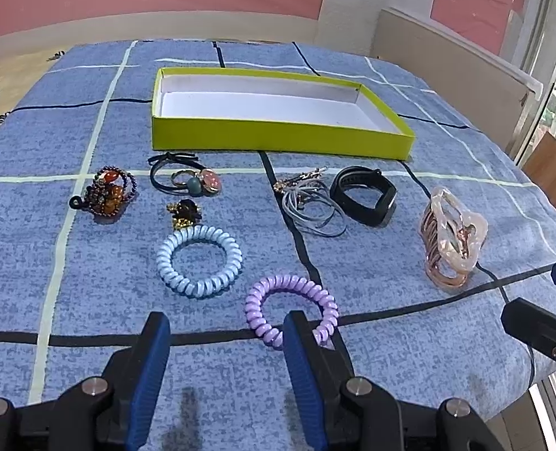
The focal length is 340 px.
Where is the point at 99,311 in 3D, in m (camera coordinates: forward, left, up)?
(0.166, 0.097, -0.048)

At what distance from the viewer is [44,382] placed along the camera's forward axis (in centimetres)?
12.8

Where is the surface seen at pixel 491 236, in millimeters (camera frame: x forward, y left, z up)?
(300, -219, -10)

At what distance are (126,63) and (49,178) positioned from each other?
0.315 m

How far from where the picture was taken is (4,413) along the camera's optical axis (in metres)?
0.051

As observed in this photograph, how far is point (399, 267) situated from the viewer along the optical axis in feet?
0.793

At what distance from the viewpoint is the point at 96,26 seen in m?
1.185

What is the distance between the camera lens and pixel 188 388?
0.484 feet

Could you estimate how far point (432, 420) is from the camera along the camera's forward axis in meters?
0.071

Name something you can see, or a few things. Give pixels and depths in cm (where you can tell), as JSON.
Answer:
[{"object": "blue checked cloth", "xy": [7, 284], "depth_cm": 16.0}, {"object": "blue coil tie", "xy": [199, 260]}, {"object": "small dark brooch", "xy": [184, 212], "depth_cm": 22.6}, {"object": "purple coil tie", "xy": [291, 309]}, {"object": "yellow-green box", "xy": [275, 131], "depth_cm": 30.7}, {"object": "black wristband", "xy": [364, 195]}]

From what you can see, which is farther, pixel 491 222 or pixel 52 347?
pixel 491 222

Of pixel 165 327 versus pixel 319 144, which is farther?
pixel 319 144

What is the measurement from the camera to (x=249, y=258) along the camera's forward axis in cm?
22.0

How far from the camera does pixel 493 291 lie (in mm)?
234

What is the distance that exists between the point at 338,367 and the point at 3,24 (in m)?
1.841

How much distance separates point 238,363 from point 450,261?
15.8 cm

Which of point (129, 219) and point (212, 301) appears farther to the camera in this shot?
point (129, 219)

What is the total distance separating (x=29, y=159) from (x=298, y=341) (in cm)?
29.9
